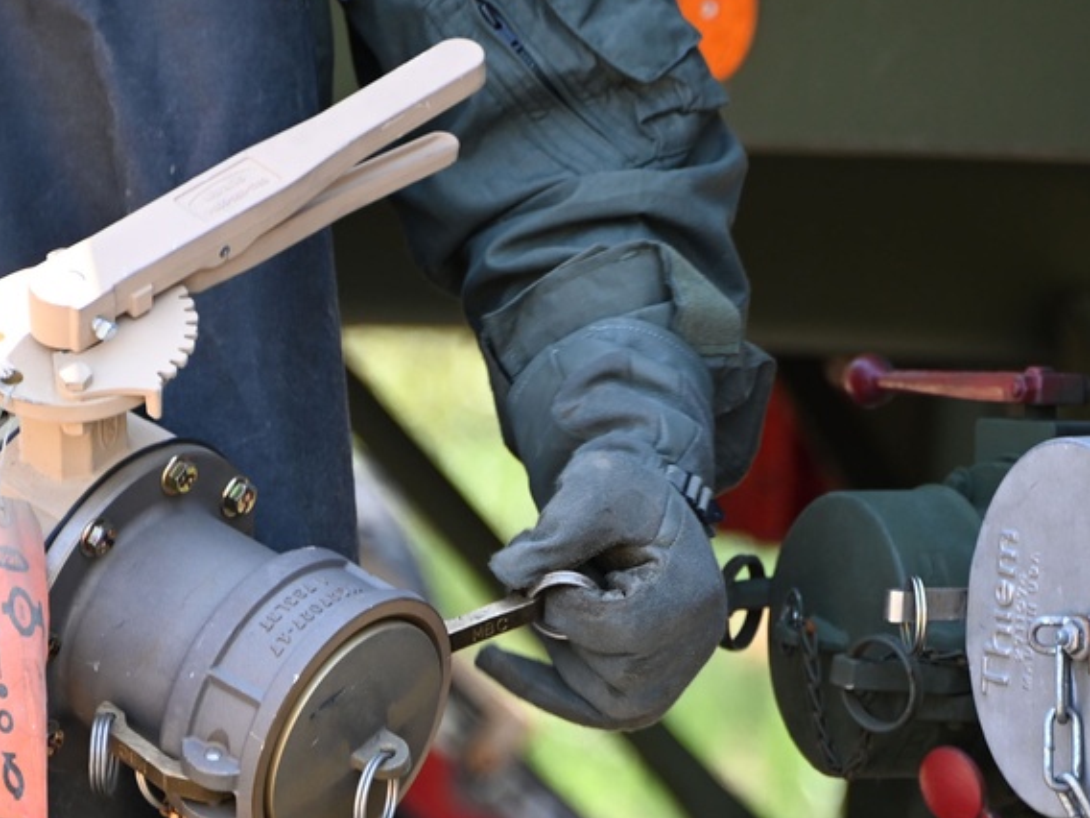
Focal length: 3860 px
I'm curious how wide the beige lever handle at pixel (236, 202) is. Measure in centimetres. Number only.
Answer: 3.6
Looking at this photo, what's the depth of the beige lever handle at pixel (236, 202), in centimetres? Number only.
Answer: 173.1
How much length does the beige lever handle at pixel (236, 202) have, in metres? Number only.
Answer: 0.237
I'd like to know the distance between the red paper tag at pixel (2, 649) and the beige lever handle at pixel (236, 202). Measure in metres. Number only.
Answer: 0.226
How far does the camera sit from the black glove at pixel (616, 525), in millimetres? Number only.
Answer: 1868
